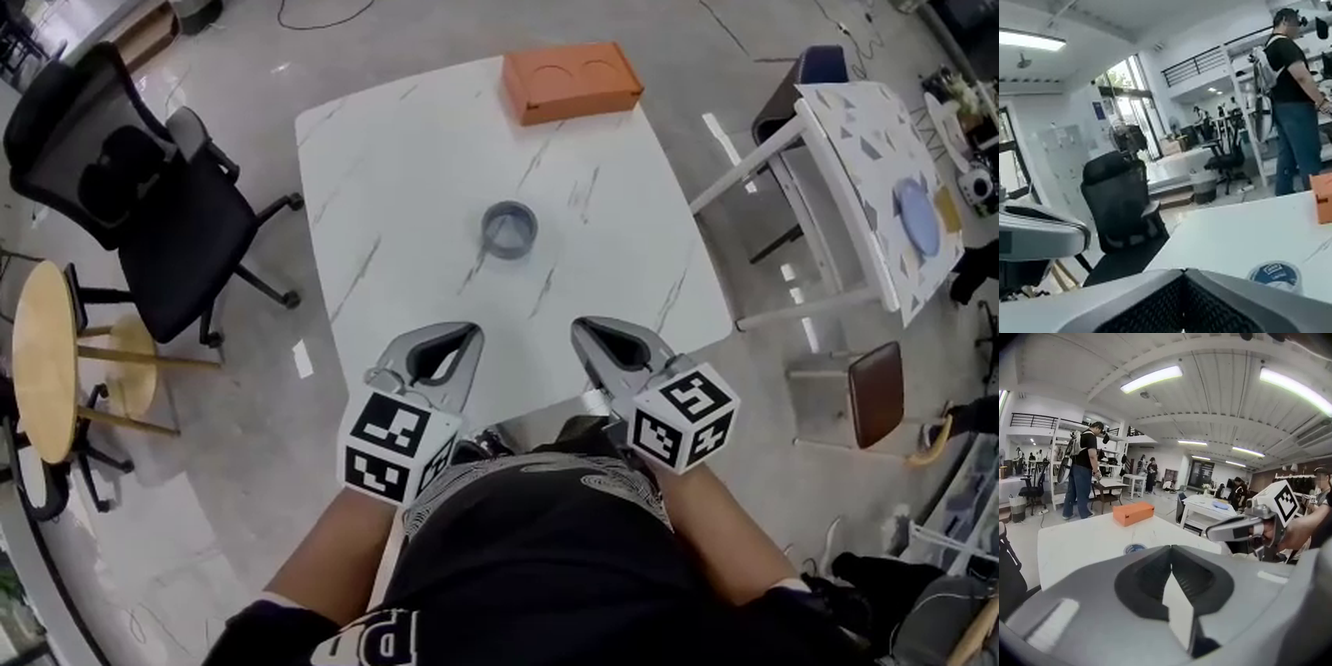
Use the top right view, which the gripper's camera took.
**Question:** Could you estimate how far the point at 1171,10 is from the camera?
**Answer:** Approx. 114.3 inches.

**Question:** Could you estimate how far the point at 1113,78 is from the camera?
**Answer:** Approx. 198.1 inches.

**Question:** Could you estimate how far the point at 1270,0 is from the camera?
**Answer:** Approx. 239.5 inches.

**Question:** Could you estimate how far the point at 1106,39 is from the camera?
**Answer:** Approx. 121.3 inches.

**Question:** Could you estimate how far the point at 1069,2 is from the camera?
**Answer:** Approx. 74.9 inches.

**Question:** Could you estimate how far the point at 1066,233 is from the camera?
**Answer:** Approx. 6.2 inches.

